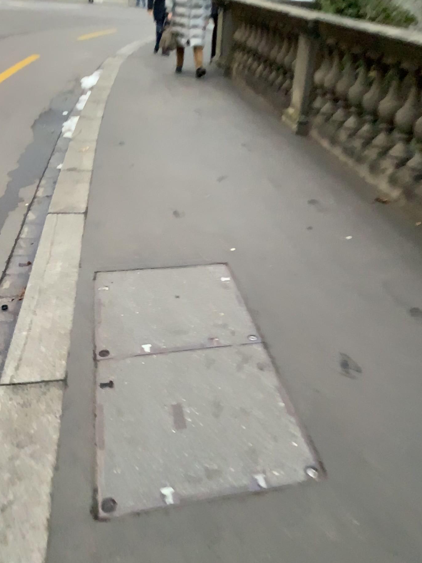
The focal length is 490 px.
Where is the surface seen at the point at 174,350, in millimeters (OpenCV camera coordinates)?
(-153, 294, 2082)

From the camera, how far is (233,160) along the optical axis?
4162 millimetres

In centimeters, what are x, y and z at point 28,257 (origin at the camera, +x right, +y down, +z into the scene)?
(-105, -13, 281)

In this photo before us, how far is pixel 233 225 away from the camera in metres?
3.13

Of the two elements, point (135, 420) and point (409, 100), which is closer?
point (135, 420)

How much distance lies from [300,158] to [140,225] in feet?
6.28

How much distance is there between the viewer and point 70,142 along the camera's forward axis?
14.8 feet

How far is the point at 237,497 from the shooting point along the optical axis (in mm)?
1517

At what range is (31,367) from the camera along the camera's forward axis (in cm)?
195

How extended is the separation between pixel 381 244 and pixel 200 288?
4.04ft

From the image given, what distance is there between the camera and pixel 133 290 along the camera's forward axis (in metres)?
2.46

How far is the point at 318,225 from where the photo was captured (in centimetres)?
319

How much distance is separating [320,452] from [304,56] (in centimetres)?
416

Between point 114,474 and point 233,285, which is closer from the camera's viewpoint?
point 114,474

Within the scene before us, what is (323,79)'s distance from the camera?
4.53m

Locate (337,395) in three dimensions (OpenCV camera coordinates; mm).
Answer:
(486, 436, 1892)

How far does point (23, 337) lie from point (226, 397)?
914 mm

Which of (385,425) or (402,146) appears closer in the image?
(385,425)

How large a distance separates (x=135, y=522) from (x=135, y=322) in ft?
3.15

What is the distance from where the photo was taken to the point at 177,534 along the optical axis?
4.58 feet

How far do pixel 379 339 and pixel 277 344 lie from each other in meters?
0.46

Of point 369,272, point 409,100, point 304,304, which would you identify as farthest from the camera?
point 409,100

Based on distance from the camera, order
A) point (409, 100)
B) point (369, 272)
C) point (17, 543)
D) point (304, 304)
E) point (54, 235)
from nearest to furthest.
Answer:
point (17, 543) → point (304, 304) → point (369, 272) → point (54, 235) → point (409, 100)
